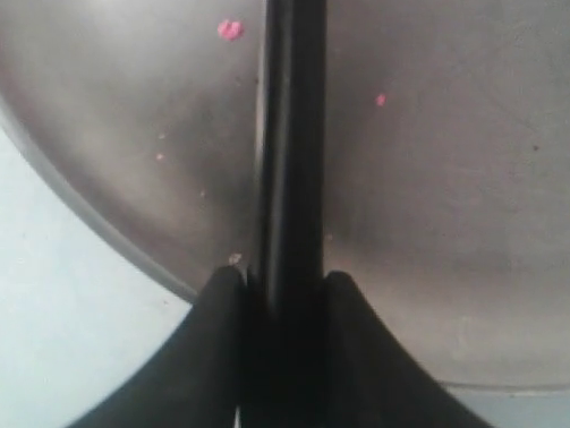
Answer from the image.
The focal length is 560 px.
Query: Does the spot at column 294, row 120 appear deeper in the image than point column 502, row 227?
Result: No.
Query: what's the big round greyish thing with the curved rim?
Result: Looks like a plate or tray
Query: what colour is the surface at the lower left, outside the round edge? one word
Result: White
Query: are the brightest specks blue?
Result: No, they're pink
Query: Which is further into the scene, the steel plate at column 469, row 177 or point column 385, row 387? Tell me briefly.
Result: The steel plate at column 469, row 177, I'd say.
